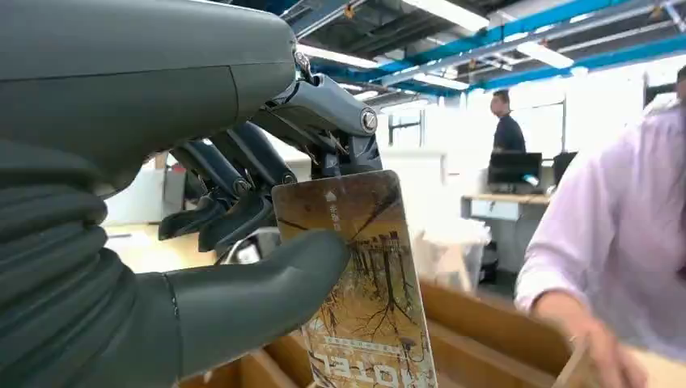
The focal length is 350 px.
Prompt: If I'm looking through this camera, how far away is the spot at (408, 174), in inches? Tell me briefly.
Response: Roughly 23.3 in.

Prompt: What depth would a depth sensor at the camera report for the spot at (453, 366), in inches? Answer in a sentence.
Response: The depth is 7.7 in.

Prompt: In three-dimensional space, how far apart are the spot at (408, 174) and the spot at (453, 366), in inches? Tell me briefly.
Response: roughly 16.6 in

